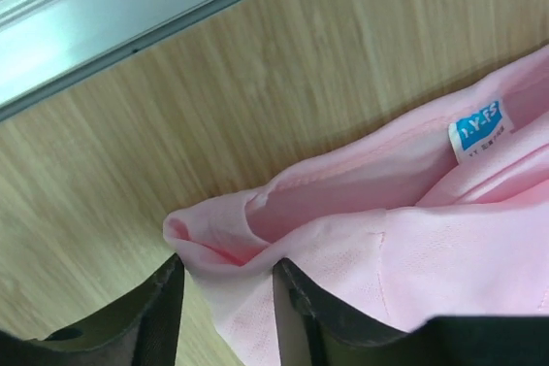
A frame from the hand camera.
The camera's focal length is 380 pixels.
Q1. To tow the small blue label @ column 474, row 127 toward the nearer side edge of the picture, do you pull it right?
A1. yes

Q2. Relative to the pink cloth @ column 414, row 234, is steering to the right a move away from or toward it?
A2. toward

